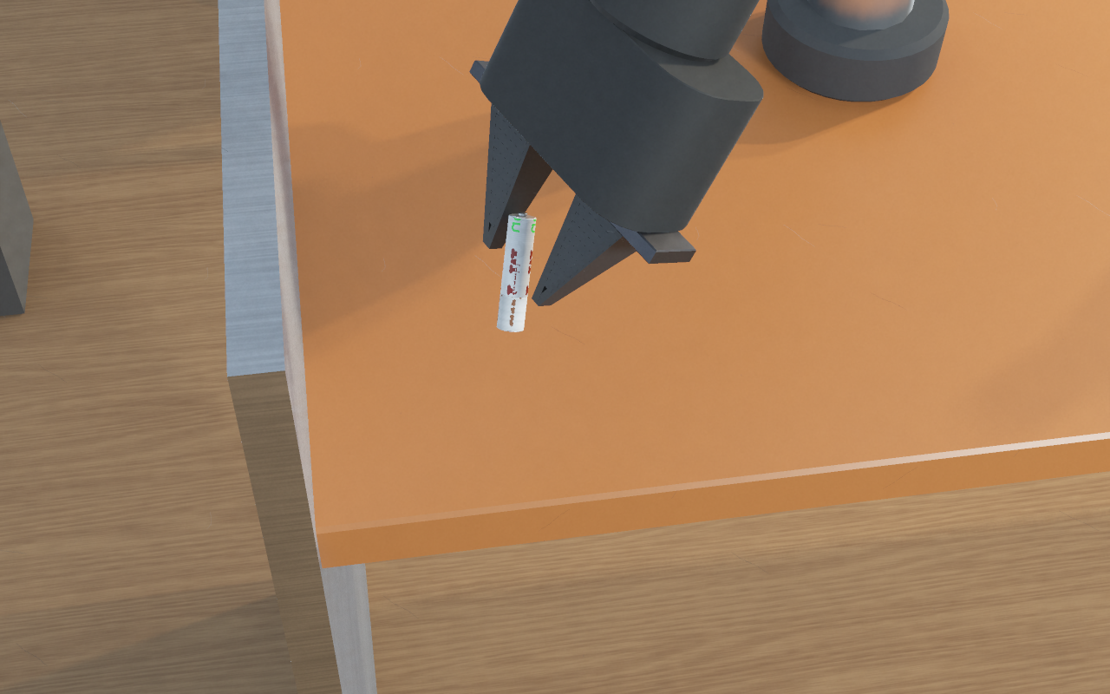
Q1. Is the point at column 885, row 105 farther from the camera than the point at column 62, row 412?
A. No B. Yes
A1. A

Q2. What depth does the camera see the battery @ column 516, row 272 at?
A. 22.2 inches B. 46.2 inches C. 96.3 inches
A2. A

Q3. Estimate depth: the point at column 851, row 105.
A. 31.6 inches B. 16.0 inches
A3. A

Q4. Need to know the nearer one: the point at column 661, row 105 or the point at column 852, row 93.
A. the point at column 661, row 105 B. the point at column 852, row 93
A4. A

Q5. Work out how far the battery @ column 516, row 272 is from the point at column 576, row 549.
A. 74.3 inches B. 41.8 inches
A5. B

